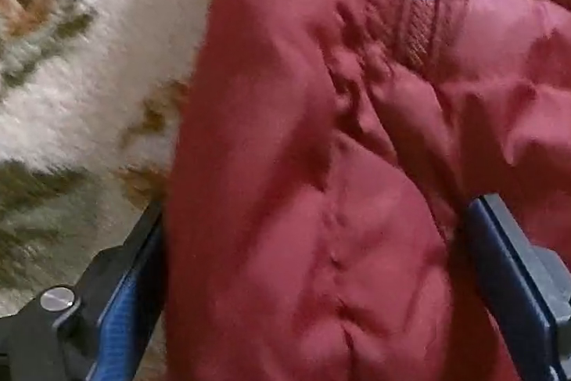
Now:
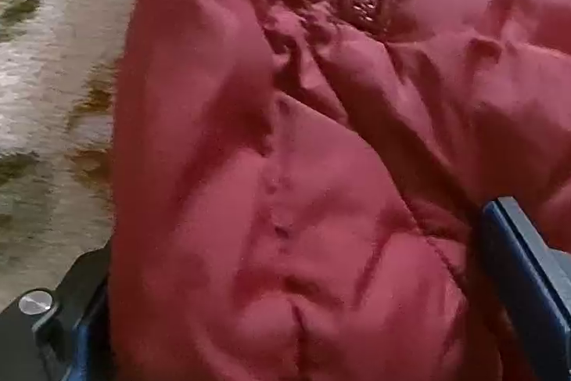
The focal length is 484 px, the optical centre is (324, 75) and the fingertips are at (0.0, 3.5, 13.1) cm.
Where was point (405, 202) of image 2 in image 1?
[443, 239]
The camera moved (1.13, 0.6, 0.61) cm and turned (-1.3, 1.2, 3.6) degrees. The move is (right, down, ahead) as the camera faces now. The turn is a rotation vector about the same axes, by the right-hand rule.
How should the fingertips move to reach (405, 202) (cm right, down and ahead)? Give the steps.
Same point in image 1: (443, 239)
Lens distortion: too large to triangulate
Depth ≈ 10.4 cm
Right of the camera = (x - centre x) · depth / focal length = (405 - 324) · 10.4 / 484 = 1.7 cm
Down from the camera = (y - centre y) · depth / focal length = (202 - 75) · 10.4 / 484 = 2.7 cm
Offset = (right, down, depth) - fingertips = (1.7, 2.7, 10.4) - (0.0, 3.5, 13.1) = (1.7, -0.8, -2.7) cm
Between the fingers? maybe
